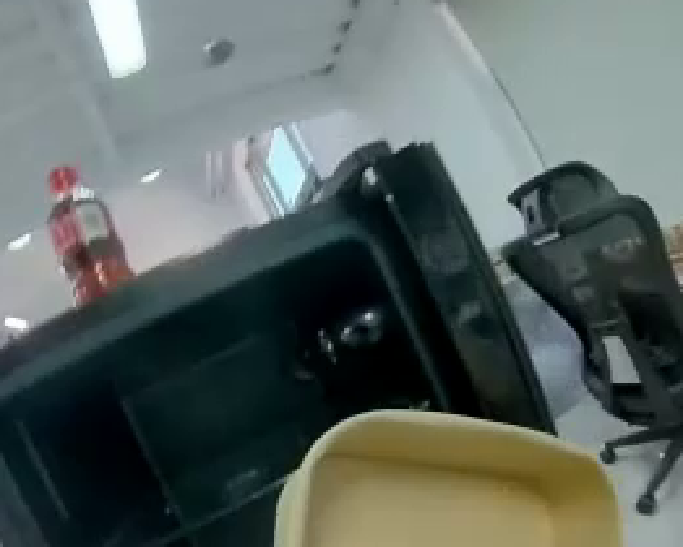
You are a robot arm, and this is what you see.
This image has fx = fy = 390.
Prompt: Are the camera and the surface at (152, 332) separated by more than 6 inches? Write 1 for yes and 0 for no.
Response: 1

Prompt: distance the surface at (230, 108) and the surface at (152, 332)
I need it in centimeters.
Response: 315 centimeters

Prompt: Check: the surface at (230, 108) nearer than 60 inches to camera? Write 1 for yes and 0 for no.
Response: 0

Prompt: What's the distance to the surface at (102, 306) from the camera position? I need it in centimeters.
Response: 24 centimeters

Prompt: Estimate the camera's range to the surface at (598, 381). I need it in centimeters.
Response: 113 centimeters

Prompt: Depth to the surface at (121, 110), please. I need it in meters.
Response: 2.44 meters

